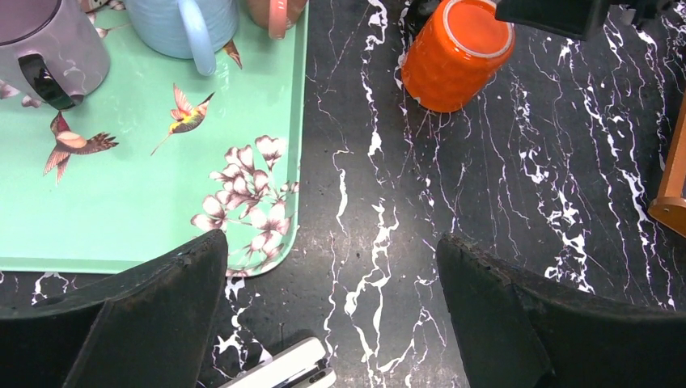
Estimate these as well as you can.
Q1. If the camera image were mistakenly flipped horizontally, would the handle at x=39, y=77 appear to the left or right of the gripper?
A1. right

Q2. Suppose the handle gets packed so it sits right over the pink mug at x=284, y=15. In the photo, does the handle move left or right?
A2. right

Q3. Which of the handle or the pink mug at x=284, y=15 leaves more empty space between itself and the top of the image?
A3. the handle

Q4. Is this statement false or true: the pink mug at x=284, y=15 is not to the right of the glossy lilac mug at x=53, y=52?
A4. false

